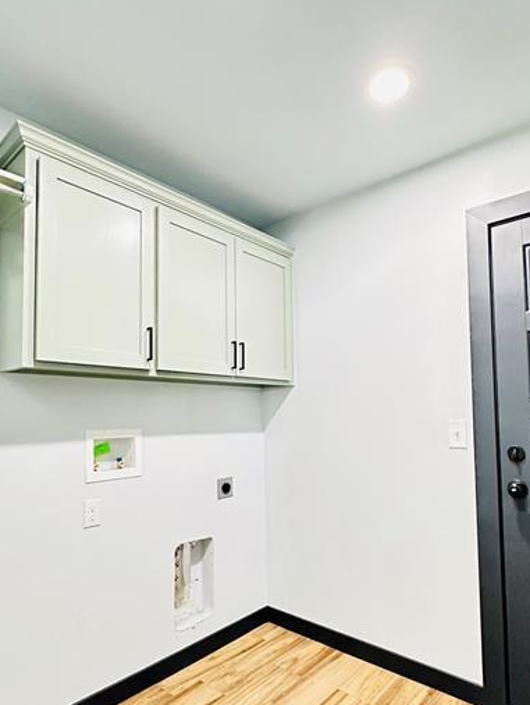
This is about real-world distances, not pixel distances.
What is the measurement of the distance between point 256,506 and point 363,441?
3.01 ft

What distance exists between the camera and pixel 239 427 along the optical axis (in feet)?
9.14

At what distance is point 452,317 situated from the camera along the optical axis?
2.10 meters

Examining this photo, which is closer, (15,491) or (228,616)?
(15,491)

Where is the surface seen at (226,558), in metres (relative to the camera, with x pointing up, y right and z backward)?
(-1.29, -0.23, -2.56)

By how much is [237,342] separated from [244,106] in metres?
1.10

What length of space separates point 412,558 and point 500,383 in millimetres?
1005

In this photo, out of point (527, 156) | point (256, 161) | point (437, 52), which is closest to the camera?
point (437, 52)

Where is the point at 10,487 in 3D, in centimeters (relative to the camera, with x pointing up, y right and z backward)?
(-57, -104, -179)

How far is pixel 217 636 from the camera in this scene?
7.90ft

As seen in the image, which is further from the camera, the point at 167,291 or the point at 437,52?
the point at 167,291

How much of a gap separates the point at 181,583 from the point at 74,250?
1.85 meters

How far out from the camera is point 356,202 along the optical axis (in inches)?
102

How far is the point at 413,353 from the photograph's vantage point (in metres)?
2.22

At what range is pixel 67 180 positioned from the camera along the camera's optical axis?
1850 mm

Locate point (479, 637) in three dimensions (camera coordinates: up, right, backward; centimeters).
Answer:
(-134, 101, -180)

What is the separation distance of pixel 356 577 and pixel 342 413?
947 mm

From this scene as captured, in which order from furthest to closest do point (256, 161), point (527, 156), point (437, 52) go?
point (256, 161)
point (527, 156)
point (437, 52)

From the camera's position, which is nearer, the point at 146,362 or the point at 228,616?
the point at 146,362

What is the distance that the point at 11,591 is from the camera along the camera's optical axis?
173 cm

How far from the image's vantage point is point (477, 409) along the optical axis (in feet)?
6.38

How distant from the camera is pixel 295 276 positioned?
9.36 feet

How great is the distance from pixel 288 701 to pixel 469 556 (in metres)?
1.12
